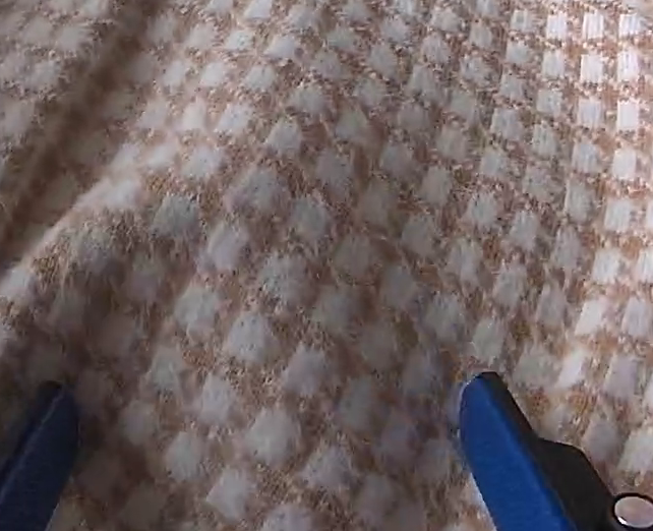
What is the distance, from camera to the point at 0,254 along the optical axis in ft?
0.376

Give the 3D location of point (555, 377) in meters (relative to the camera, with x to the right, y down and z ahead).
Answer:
(0.048, 0.023, 0.123)

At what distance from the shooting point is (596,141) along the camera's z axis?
147mm

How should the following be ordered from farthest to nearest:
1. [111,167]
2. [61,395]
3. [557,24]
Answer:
[557,24]
[111,167]
[61,395]

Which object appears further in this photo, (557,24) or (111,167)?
(557,24)

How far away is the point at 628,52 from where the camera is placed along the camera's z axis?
0.490 ft

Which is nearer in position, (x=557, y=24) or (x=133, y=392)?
(x=133, y=392)

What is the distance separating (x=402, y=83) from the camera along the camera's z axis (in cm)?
14.5

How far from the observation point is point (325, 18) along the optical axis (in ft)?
0.489

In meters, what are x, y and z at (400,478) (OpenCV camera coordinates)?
(0.014, 0.040, 0.112)

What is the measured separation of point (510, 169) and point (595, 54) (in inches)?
1.95

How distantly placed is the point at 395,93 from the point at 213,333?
7.2 cm

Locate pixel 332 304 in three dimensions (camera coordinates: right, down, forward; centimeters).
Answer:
(0.1, 0.7, 11.8)

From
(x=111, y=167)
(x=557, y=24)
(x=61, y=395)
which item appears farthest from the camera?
(x=557, y=24)

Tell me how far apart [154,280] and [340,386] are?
1.55 inches

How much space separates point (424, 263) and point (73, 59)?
91 millimetres

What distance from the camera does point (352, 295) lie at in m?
0.120

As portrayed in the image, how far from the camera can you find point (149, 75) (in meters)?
0.138

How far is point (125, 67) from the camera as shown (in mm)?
138

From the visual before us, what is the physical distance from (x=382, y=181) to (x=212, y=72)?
4.6 cm

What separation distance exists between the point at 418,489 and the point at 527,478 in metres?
0.030

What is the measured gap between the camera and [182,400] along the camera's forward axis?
10.9 centimetres

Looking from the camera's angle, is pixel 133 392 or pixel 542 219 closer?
pixel 133 392
